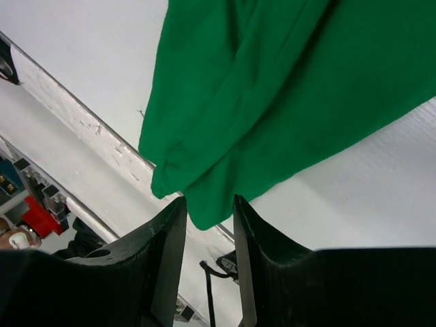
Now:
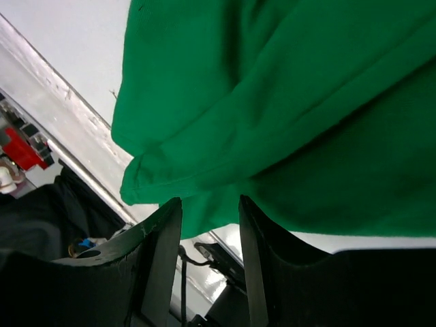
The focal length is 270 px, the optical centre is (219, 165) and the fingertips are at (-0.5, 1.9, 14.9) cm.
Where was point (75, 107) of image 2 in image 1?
[104, 141]
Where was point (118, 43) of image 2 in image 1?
[149, 63]
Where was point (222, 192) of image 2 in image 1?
[239, 158]
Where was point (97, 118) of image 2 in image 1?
[124, 146]
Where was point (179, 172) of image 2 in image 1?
[201, 150]
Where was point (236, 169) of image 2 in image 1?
[246, 117]
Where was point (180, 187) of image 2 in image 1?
[203, 162]
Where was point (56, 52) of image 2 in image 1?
[95, 95]
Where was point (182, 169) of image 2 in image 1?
[202, 147]
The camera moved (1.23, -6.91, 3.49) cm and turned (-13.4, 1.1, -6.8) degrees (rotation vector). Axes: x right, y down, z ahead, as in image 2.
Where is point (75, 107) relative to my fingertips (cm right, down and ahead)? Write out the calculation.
Match in image 1: (104, 141)
Lens distortion: small
Without the rotation = (104, 141) rotated by (13.4, -1.1, 6.8) degrees = (99, 59)
Parallax in y = 59 - 107 = -48 px
Pixels from centre = 59 - 165 = -106 px
Depth = (focal length × move down - pixels from centre × move ahead) / parallax = (270 × (-6.91) - (-106) × 3.49) / (-48) = (-1865.7 - (-369.94)) / (-48) = -1495.76 / (-48) = 31.2 cm
Right of the camera = (x - centre x) × depth / focal length = (75 - 219) × 31.2 / 270 = -16.6 cm
Down from the camera = (y - centre y) × depth / focal length = (107 - 165) × 31.2 / 270 = -6.7 cm
From the fingertips = (right, down, depth) - fingertips = (-16.6, -6.7, 31.2) - (-0.5, 1.9, 14.9) = (-16.1, -8.6, 16.3) cm
Would closing now pinch that exact spot? no
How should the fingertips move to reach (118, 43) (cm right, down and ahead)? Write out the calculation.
Match in image 1: (149, 63)
Lens distortion: small
Without the rotation = (149, 63) rotated by (13.4, -1.1, 6.8) degrees = (152, -28)
Parallax in y = -28 - 43 = -71 px
Pixels from centre = -28 - 165 = -193 px
Depth = (focal length × move down - pixels from centre × move ahead) / parallax = (270 × (-6.91) - (-193) × 3.49) / (-71) = (-1865.7 - (-673.57)) / (-71) = -1192.13 / (-71) = 16.8 cm
Right of the camera = (x - centre x) × depth / focal length = (118 - 219) × 16.8 / 270 = -6.3 cm
Down from the camera = (y - centre y) × depth / focal length = (43 - 165) × 16.8 / 270 = -7.6 cm
From the fingertips = (right, down, depth) - fingertips = (-6.3, -7.6, 16.8) - (-0.5, 1.9, 14.9) = (-5.8, -9.5, 1.9) cm
Would closing now pinch that exact spot? no
